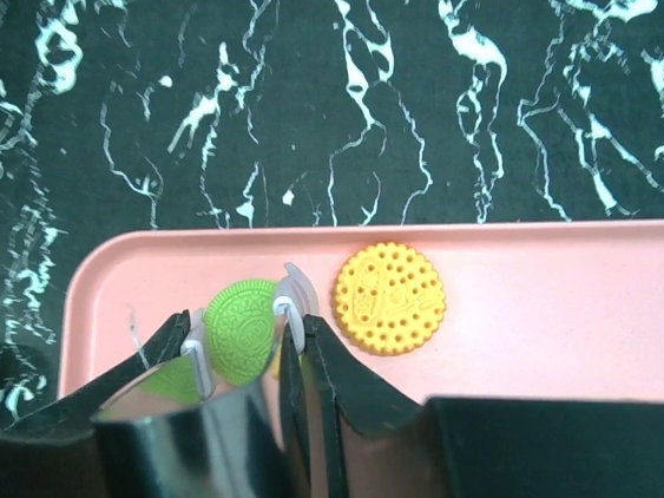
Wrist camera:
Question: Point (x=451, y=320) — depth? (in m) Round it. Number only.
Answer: 0.23

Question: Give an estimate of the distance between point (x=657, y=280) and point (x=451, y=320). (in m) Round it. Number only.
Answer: 0.09

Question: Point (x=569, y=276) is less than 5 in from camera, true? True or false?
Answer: false

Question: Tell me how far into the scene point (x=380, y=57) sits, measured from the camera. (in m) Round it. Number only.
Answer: 0.27

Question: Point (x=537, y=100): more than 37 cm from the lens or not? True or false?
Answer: false

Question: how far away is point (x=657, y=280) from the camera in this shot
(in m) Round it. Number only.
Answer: 0.24

